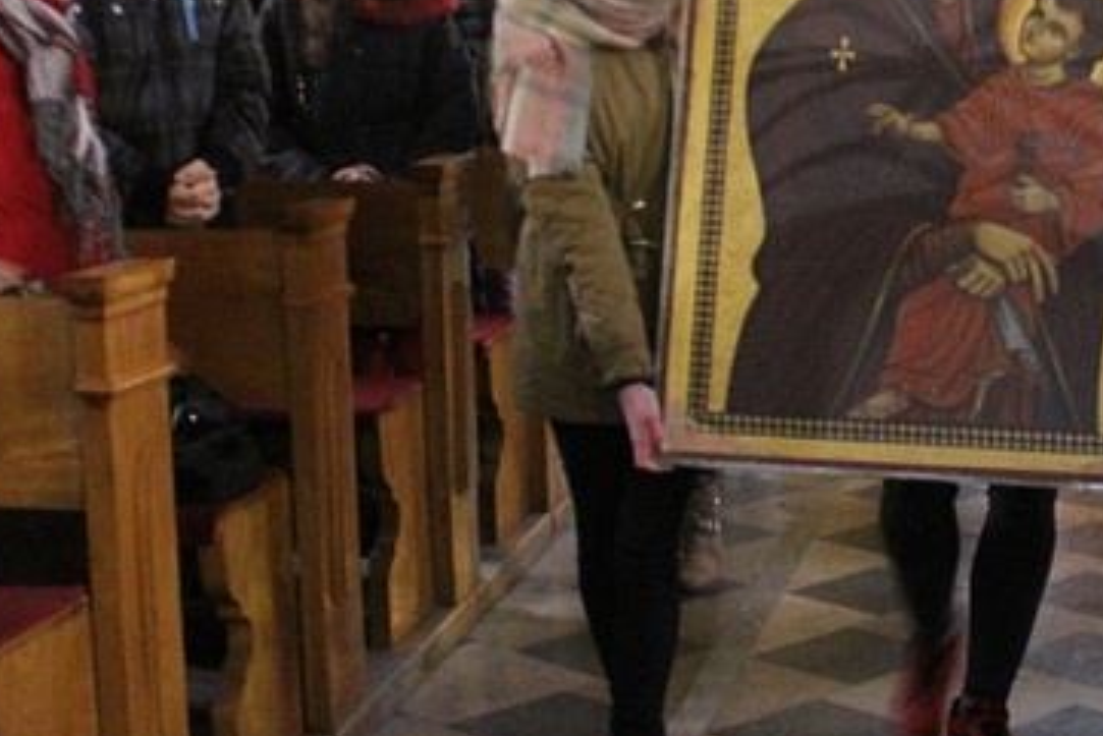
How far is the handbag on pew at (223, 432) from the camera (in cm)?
391.6
